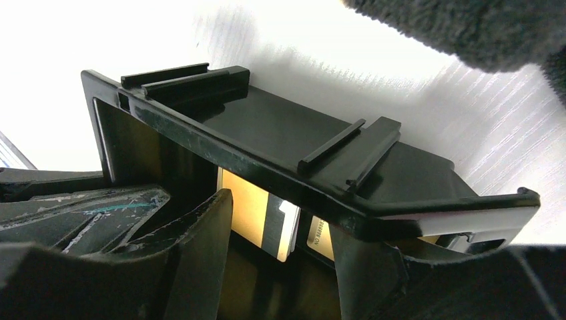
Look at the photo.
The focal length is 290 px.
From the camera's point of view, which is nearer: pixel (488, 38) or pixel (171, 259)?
Pixel (488, 38).
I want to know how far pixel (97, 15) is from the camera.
About 22.9 centimetres.
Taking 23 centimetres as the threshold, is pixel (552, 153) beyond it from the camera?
No.
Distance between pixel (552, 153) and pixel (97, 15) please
About 30.1 centimetres.
